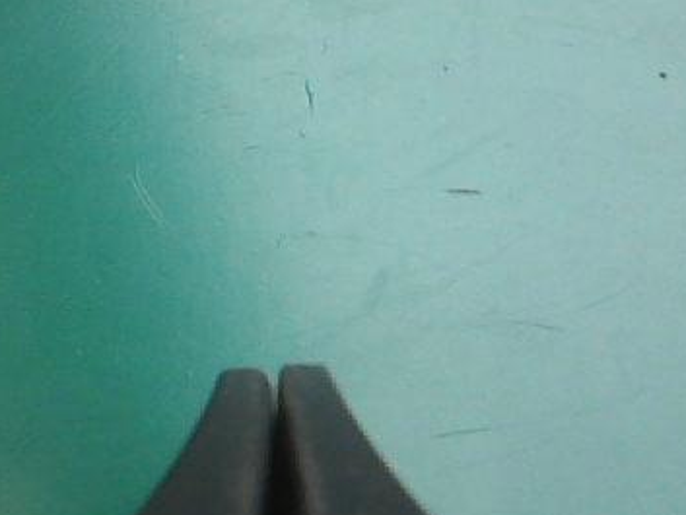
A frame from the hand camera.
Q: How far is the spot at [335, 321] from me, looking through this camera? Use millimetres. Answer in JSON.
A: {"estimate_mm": 254}
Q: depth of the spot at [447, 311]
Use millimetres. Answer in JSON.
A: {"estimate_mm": 256}
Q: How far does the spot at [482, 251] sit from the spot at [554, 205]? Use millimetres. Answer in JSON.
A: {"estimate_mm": 24}
